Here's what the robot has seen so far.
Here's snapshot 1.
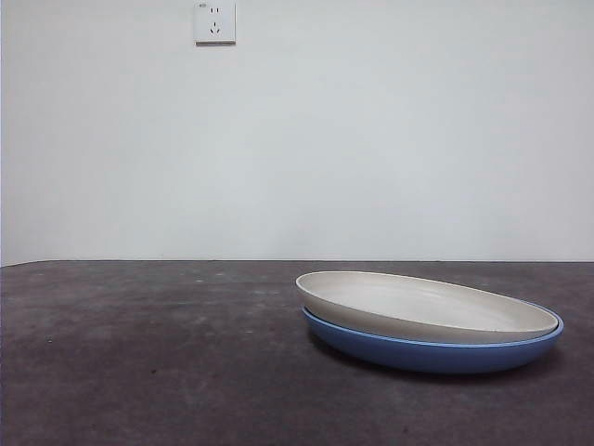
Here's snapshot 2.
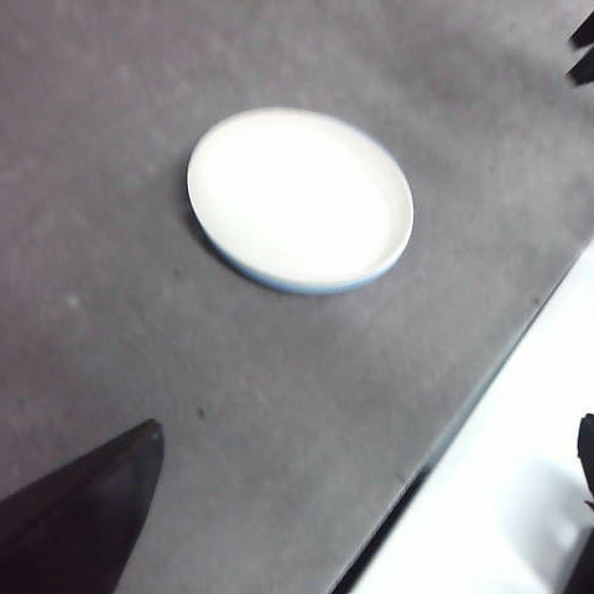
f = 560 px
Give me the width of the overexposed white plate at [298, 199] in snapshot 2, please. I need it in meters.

0.201 meters

